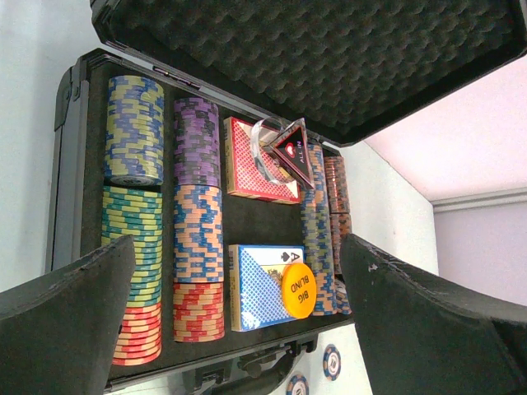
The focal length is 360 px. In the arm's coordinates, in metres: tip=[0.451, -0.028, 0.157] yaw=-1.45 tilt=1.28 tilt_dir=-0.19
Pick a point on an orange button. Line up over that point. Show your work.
Orange button: pixel (299, 287)
Spot straight below the gripper: (88, 266)
Gap right in the picture ≈ 0.165 m
Gap up in the picture ≈ -0.013 m
Picture right, in the arm's axes = (cos(yaw), sin(yaw)) = (cos(-1.45), sin(-1.45)) = (0.121, -0.993)
Picture up, in the arm's axes = (-sin(yaw), cos(yaw)) = (0.993, 0.121)
Move = gap right × picture right + gap up × picture up = 0.165 × (0.121, -0.993) + (-0.013) × (0.993, 0.121) = (0.007, -0.165) m
Goal = tip + move = (0.451, -0.028) + (0.007, -0.165) = (0.458, -0.193) m
Distance to move = √(0.007² + (-0.165)²) = 0.165 m
Lined up to begin with (within 0.02 m)? 0.165 ≥ 0.02, so no
